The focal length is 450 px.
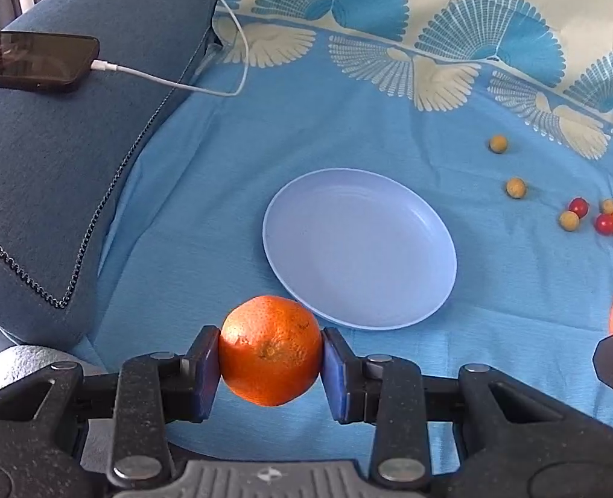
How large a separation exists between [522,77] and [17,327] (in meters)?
0.798

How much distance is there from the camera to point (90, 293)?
14.26 inches

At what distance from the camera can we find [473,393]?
0.088 metres

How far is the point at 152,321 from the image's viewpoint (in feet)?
1.231

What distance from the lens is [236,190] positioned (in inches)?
18.86

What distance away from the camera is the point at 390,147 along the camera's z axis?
22.40 inches

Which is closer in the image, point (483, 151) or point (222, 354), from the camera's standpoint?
point (222, 354)

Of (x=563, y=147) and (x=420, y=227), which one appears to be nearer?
(x=420, y=227)

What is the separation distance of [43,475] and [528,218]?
588 millimetres

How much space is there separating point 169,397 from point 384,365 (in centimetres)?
5.0

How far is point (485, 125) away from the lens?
2.096 ft

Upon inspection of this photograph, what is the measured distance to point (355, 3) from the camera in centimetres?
67.2

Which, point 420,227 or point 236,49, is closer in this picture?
point 420,227

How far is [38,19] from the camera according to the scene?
0.365m

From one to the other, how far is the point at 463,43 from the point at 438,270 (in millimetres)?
468

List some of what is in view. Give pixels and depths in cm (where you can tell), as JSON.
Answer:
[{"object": "white charging cable", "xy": [177, 82]}, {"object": "pale blue plate", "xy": [361, 245], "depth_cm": 46.0}, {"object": "dark phone", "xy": [14, 59], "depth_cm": 30.4}]

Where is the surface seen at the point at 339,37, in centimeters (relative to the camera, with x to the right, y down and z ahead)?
(6.1, -36.1, 70.8)

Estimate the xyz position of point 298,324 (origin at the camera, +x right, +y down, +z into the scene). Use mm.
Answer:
(-2, 22, 131)
